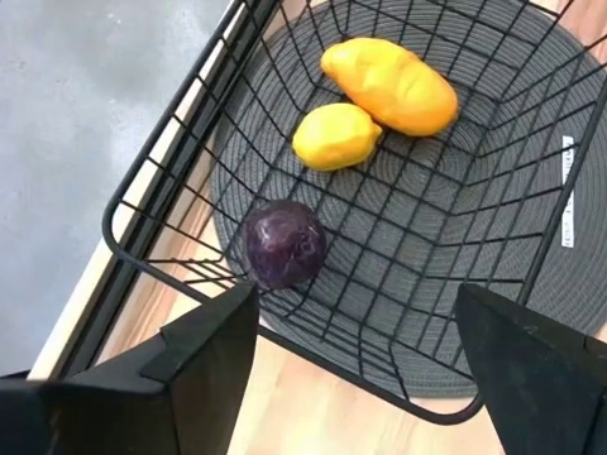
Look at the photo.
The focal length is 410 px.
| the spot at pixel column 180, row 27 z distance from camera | 4.6 ft |
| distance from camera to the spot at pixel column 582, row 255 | 1.1 ft |
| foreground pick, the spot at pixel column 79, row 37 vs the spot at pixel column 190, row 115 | The spot at pixel column 190, row 115 |
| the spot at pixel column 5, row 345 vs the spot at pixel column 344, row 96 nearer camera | The spot at pixel column 344, row 96 |
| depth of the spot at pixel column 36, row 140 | 4.5 ft |
